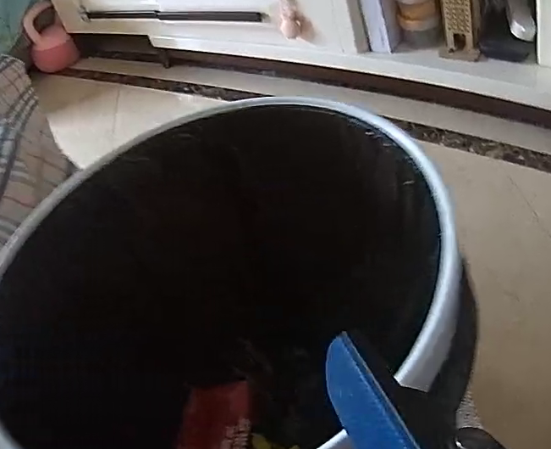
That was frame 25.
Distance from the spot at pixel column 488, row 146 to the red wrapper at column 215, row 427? The distance is about 839 mm.
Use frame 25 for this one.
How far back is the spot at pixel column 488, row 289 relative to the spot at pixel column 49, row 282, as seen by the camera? Around 500 mm deeper.
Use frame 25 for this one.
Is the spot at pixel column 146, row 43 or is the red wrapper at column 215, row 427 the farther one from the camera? The spot at pixel column 146, row 43 is the more distant one.
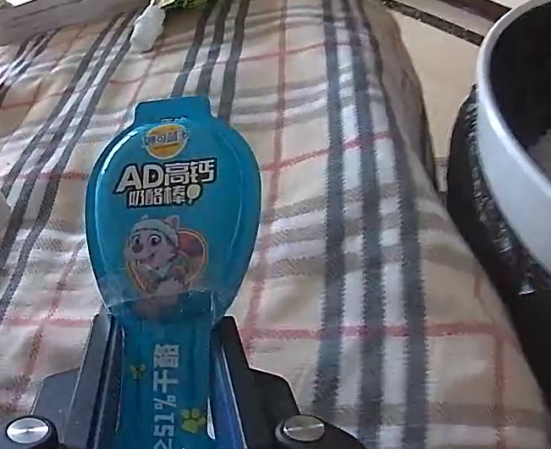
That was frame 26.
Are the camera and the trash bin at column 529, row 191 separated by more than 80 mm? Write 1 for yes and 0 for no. 1
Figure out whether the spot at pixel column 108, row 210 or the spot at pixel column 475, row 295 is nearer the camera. The spot at pixel column 108, row 210, by the look of it.
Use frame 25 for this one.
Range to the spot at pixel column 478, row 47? The spot at pixel column 478, row 47 sits about 967 mm away.
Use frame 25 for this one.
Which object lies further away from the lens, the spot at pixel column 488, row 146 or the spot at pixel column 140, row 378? The spot at pixel column 488, row 146 sits farther back.
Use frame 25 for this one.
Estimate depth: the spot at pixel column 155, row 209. I'd say 281 mm.
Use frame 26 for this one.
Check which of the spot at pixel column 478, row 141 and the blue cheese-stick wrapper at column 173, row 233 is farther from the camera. The spot at pixel column 478, row 141 is the farther one.
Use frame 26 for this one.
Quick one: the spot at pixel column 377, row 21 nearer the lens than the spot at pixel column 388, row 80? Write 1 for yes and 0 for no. 0
